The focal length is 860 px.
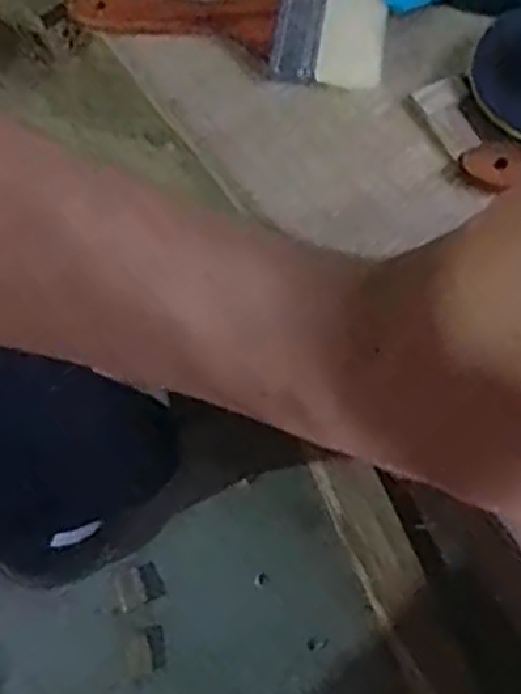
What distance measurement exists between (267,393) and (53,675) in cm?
55.7

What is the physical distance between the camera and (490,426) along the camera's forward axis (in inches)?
5.66

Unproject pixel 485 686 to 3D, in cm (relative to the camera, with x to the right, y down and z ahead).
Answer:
(16.7, 25.1, 63.5)

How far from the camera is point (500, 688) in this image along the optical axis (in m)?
0.631

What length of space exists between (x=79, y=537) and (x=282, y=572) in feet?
0.516

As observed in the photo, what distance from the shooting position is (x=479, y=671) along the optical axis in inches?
25.20

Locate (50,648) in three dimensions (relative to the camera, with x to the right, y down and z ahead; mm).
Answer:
(-154, 223, 668)

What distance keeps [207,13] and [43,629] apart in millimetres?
456

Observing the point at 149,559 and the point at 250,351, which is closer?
the point at 250,351

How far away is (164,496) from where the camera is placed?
68.9 cm

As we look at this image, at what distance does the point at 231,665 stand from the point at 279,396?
1.767ft

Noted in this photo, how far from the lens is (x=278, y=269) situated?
0.188 m

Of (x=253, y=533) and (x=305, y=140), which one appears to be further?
(x=253, y=533)

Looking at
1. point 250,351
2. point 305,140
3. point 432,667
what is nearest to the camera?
point 250,351

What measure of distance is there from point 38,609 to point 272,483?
0.197 m

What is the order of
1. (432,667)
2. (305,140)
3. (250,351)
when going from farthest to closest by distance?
(432,667) > (305,140) > (250,351)

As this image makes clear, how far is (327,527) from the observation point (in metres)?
0.690

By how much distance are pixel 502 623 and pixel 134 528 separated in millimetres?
291

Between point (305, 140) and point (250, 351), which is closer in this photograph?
point (250, 351)

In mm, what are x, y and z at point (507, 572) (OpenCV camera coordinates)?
(190, 173, 654)

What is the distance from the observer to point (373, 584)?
67.4 cm

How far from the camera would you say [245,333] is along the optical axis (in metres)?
0.182

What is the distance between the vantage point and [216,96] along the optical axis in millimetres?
494
